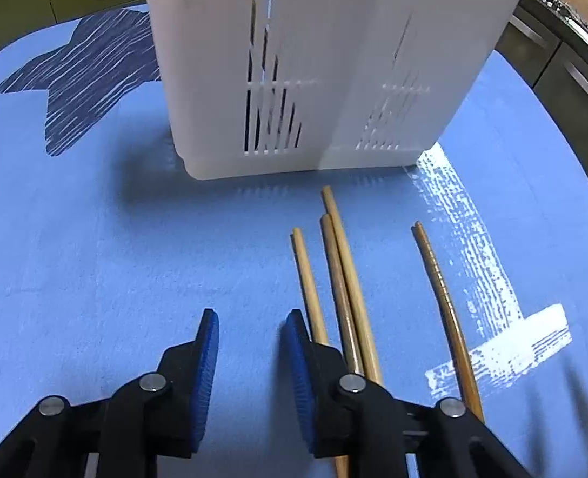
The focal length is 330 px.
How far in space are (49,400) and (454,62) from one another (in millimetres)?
178

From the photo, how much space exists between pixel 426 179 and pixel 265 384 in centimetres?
14.0

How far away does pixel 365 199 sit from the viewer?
0.545ft

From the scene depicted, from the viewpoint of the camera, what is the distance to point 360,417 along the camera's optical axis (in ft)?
0.228

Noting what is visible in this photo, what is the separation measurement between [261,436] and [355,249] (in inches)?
3.56

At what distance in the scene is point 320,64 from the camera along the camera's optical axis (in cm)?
10.5

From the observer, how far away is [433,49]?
10.4 centimetres

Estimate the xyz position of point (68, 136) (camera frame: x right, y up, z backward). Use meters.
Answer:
(-0.132, 0.062, -0.159)

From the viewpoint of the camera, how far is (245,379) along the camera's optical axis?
11.9 cm

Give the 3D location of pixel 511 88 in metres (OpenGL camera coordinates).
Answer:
(0.236, 0.155, -0.270)

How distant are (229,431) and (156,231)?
91 mm

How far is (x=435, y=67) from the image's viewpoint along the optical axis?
0.373 feet

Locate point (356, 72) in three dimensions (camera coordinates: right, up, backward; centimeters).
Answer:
(2.5, 6.1, -11.1)

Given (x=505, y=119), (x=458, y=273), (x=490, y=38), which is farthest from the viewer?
(x=505, y=119)

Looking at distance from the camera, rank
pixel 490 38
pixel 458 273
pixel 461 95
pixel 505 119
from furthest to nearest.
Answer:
pixel 505 119 > pixel 458 273 > pixel 461 95 > pixel 490 38

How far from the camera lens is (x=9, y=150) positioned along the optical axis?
148 millimetres

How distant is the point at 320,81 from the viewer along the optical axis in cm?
11.3

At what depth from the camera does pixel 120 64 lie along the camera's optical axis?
19.4cm

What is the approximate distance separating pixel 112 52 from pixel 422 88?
224 millimetres

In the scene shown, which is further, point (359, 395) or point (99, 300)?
point (99, 300)

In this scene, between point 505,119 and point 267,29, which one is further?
point 505,119

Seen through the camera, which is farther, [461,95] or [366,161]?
[366,161]

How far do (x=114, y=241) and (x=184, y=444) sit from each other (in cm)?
10.5
